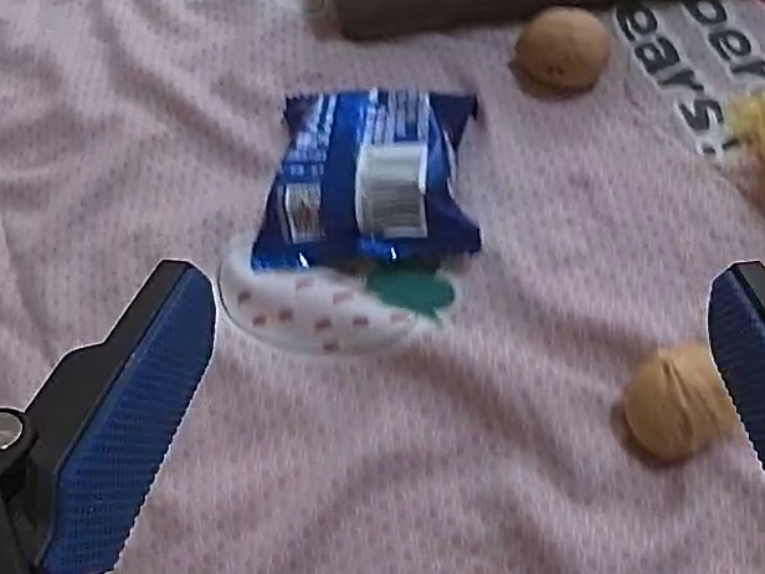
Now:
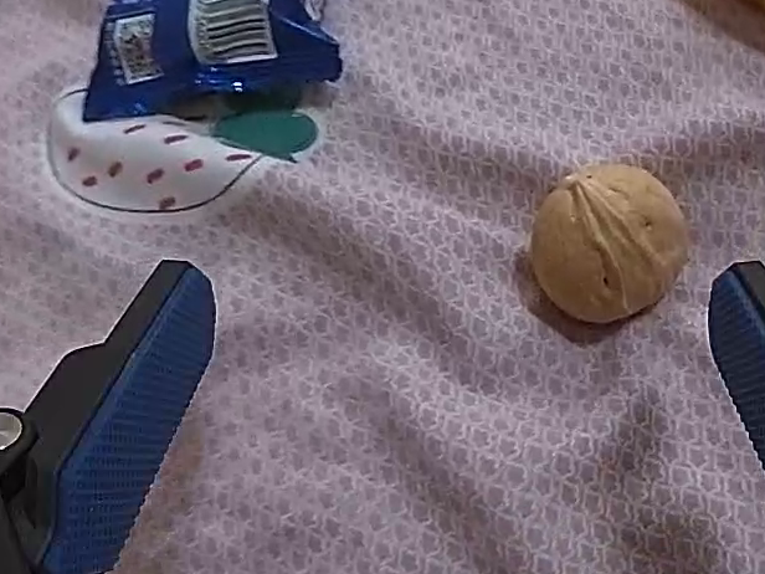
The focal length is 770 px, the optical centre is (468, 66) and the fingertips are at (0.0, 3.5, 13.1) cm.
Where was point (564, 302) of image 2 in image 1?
[648, 443]
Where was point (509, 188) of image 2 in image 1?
[606, 350]
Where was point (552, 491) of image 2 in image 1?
out of view
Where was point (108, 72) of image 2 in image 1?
[276, 229]
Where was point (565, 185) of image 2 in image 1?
[658, 361]
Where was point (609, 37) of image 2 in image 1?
[689, 230]
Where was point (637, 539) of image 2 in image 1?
out of view
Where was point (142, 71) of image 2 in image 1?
[307, 231]
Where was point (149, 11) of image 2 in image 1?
[315, 182]
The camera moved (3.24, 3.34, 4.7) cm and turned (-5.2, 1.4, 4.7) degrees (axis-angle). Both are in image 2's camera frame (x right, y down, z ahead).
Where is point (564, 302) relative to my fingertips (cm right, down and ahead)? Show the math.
Same point in image 1: (648, 443)
Lens distortion: too large to triangulate
Depth by eye ≈ 14.8 cm
Right of the camera ≈ 1.9 cm
Down from the camera ≈ 4.7 cm
From the fingertips = (right, down, depth) - fingertips = (1.9, 4.7, 14.8) - (0.0, 3.5, 13.1) = (1.9, 1.2, 1.7) cm
Between the fingers? maybe
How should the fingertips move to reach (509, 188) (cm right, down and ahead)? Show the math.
Same point in image 1: (606, 350)
Lens distortion: too large to triangulate
Depth by eye ≈ 17.3 cm
Right of the camera = (x - centre x) × depth / focal length = (509 - 468) × 17.3 / 770 = 0.9 cm
Down from the camera = (y - centre y) × depth / focal length = (188 - 66) × 17.3 / 770 = 2.7 cm
From the fingertips = (right, down, depth) - fingertips = (0.9, 2.7, 17.3) - (0.0, 3.5, 13.1) = (0.9, -0.8, 4.2) cm
Between the fingers? no
